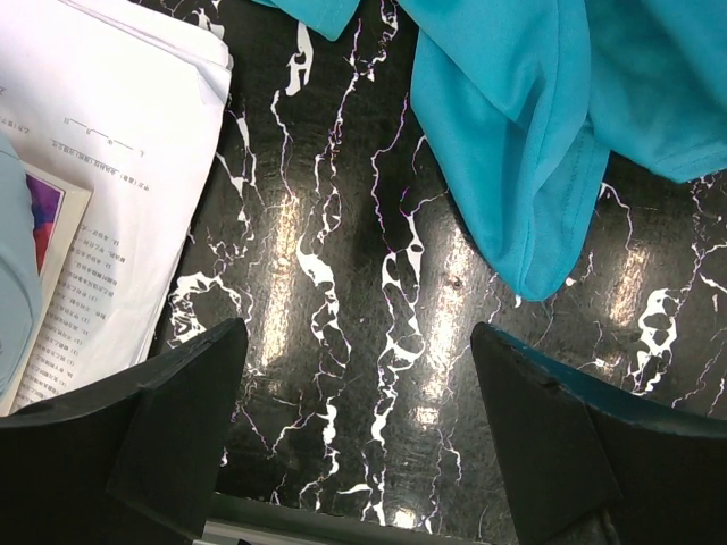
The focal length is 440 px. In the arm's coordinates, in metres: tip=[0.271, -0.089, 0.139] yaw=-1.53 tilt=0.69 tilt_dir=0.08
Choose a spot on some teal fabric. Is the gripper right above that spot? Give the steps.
Teal fabric: pixel (18, 267)
Where the gripper would land: (369, 271)
Gap right in the picture: about -0.175 m
Gap up in the picture: about 0.009 m
Picture right, in the arm's axes = (cos(yaw), sin(yaw)) = (cos(-1.53), sin(-1.53)) = (0.041, -0.999)
Picture up, in the arm's axes = (-sin(yaw), cos(yaw)) = (0.999, 0.041)
Move = gap right * picture right + gap up * picture up = -0.175 * (0.041, -0.999) + 0.009 * (0.999, 0.041) = (0.002, 0.175) m
Goal = tip + move = (0.271, -0.089) + (0.002, 0.175) = (0.273, 0.086) m
Distance to move = sqrt(0.002^2 + 0.175^2) = 0.175 m
Lined up (within 0.02 m)? 0.175 >= 0.02, so no
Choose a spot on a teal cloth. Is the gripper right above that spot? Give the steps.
Teal cloth: pixel (528, 87)
Where the gripper would land: (369, 271)
Gap right in the picture: about 0.082 m
Gap up in the picture: about 0.102 m
Picture right, in the arm's axes = (cos(yaw), sin(yaw)) = (cos(-1.53), sin(-1.53)) = (0.041, -0.999)
Picture up, in the arm's axes = (-sin(yaw), cos(yaw)) = (0.999, 0.041)
Move = gap right * picture right + gap up * picture up = 0.082 * (0.041, -0.999) + 0.102 * (0.999, 0.041) = (0.105, -0.078) m
Goal = tip + move = (0.271, -0.089) + (0.105, -0.078) = (0.376, -0.167) m
Distance to move = sqrt(0.105^2 + (-0.078)^2) = 0.131 m
Lined up (within 0.02 m)? 0.131 >= 0.02, so no
